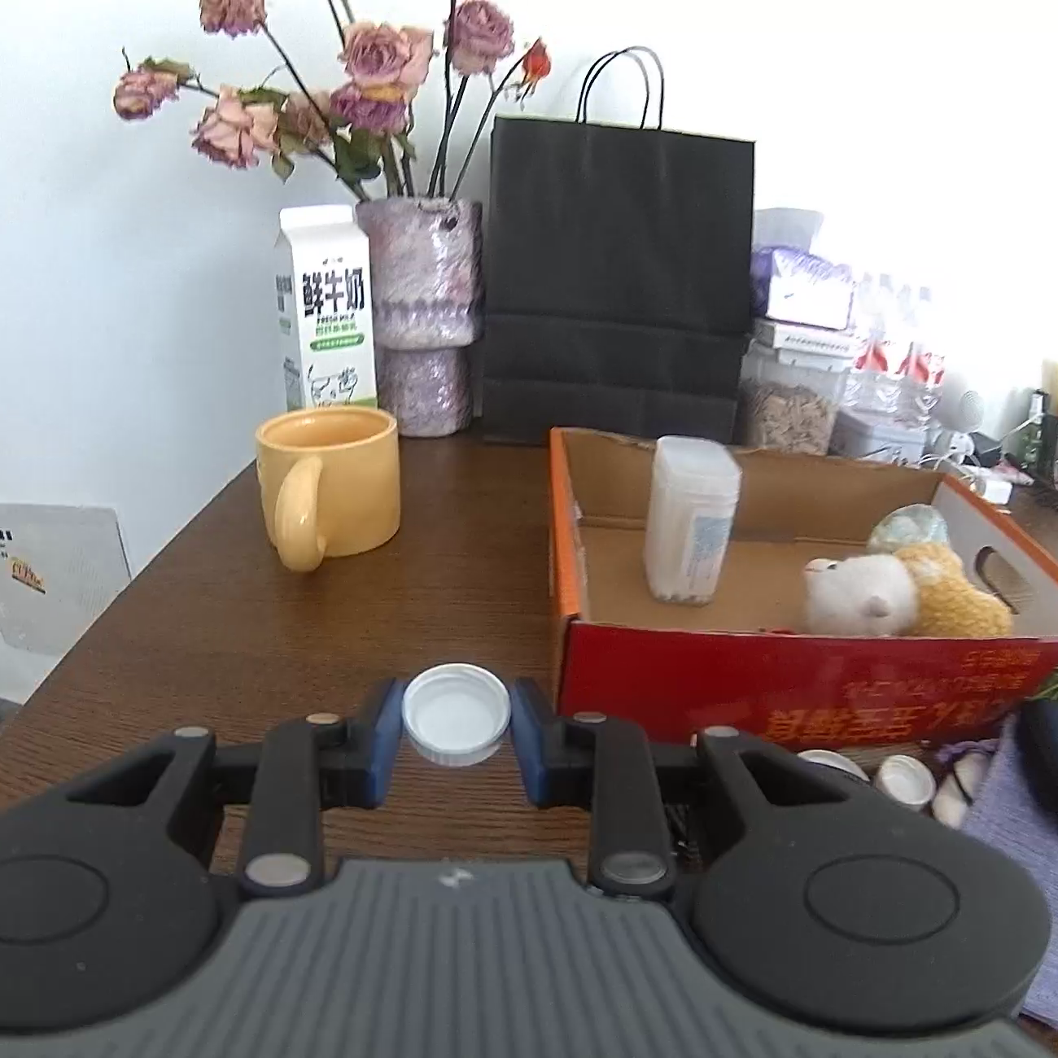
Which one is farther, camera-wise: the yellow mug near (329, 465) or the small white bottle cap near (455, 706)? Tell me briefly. Farther: the yellow mug
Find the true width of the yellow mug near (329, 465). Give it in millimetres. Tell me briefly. Probably around 92 millimetres.
